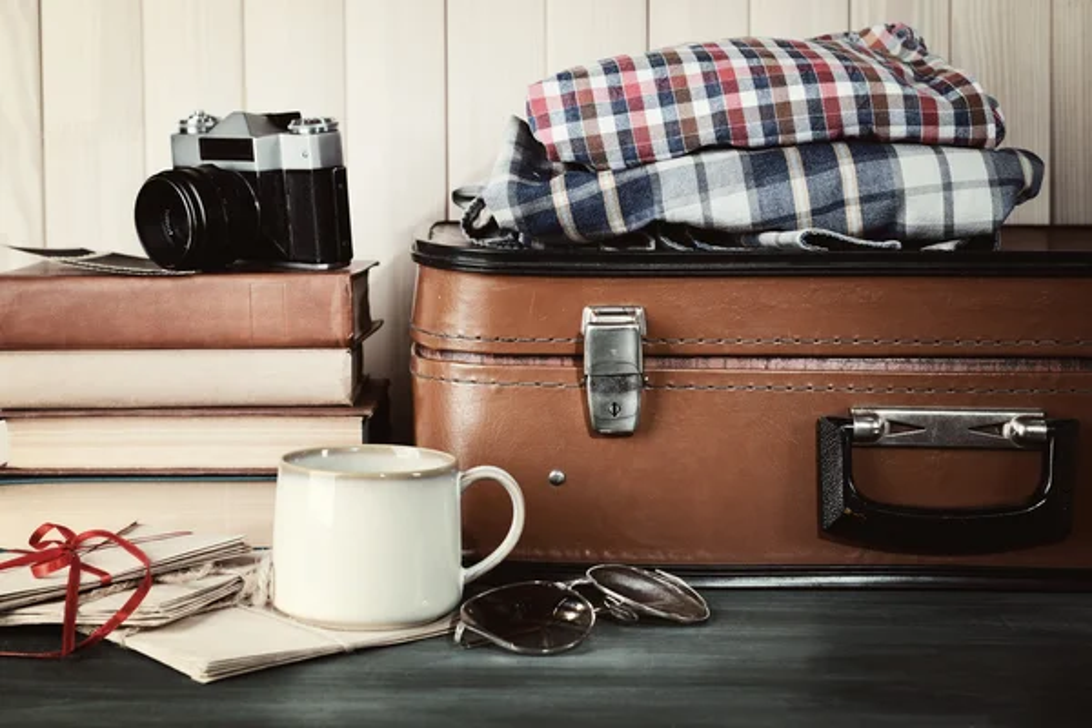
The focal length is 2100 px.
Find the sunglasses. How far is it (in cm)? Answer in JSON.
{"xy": [574, 608], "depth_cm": 101.5}
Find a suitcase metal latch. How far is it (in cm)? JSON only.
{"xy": [614, 366], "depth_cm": 106.3}
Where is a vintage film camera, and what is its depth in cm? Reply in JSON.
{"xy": [248, 195], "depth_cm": 120.5}
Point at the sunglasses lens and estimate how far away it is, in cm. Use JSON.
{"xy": [532, 616], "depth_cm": 101.0}
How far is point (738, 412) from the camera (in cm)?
108.0
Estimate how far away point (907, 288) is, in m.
1.07
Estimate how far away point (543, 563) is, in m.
1.09
